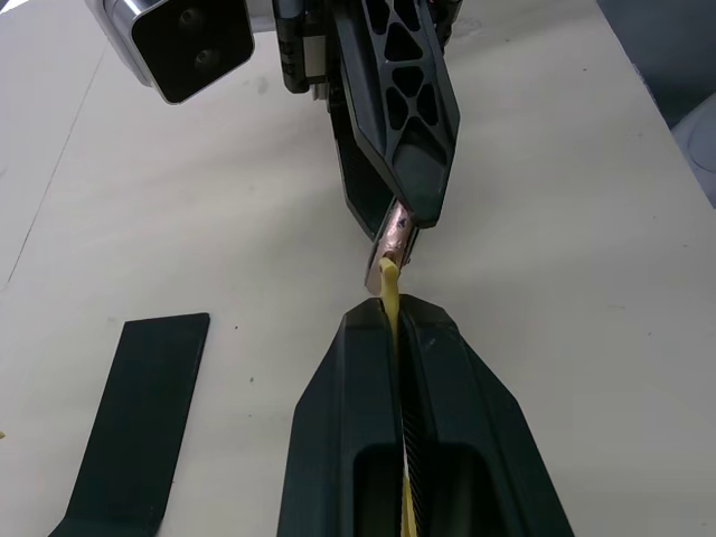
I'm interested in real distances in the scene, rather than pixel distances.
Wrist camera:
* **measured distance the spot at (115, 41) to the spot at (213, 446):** 161 millimeters
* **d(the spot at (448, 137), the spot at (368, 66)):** 27 millimeters
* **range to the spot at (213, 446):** 191 millimeters
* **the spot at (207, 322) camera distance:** 225 millimeters
